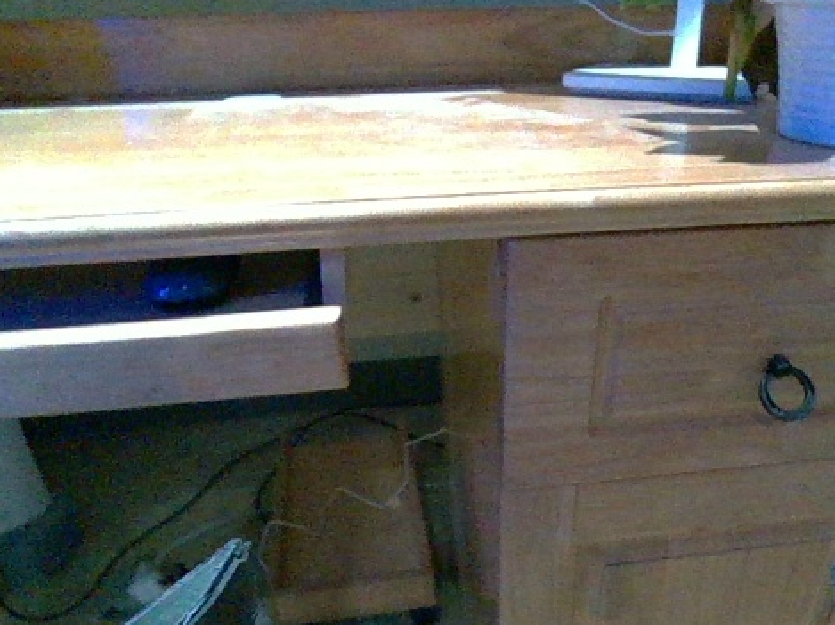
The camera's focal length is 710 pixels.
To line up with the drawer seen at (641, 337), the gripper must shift right.
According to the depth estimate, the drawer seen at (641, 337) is 488 millimetres from the camera.
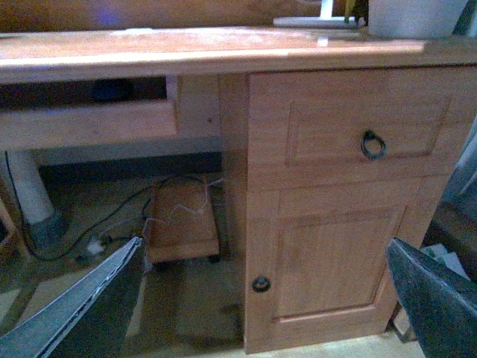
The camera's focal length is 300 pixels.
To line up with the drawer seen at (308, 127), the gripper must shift right.
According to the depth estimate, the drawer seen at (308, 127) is 464 millimetres from the camera.
